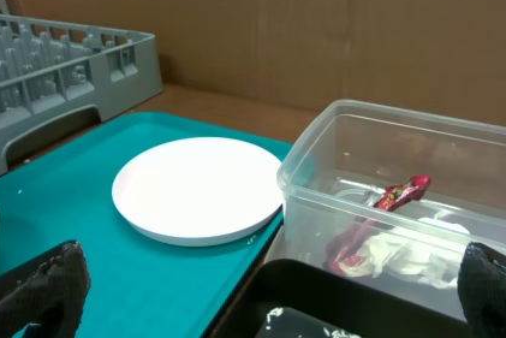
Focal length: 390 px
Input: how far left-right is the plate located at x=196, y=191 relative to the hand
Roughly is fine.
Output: About 8 centimetres to the left.
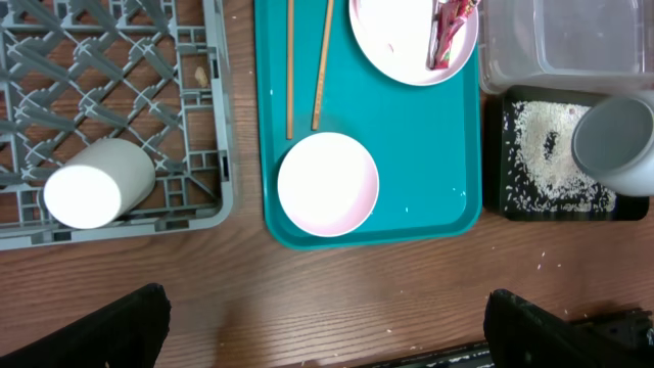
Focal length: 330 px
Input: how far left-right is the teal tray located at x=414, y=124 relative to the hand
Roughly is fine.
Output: About 12 centimetres to the right.
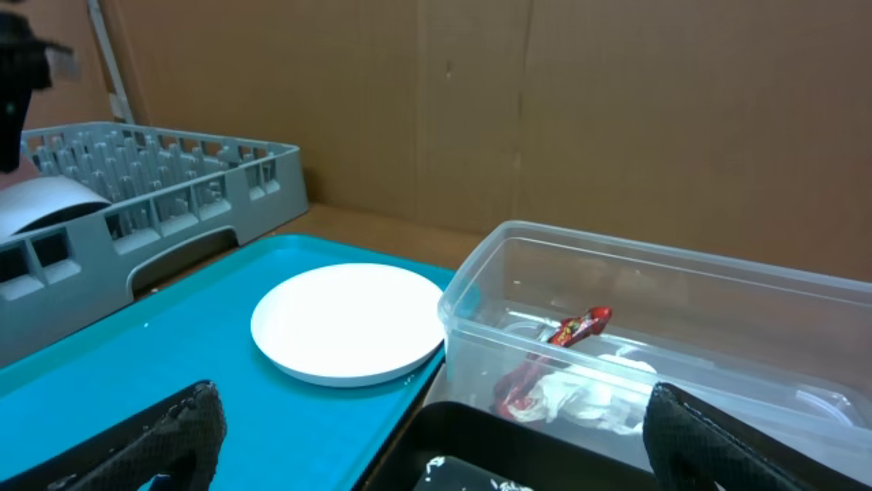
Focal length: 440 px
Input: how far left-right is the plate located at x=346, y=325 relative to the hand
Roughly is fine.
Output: About 8 centimetres to the left.
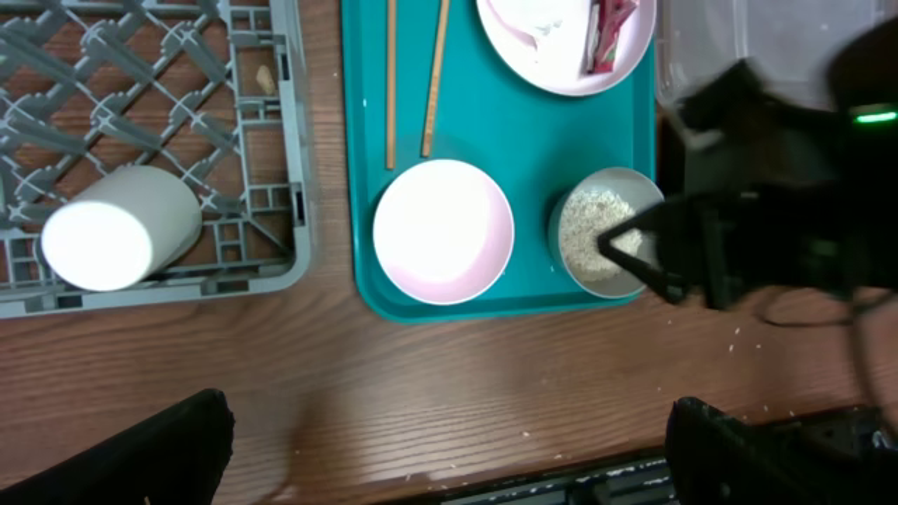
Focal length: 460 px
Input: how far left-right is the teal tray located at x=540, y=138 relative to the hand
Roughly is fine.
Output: About 9 centimetres to the right.
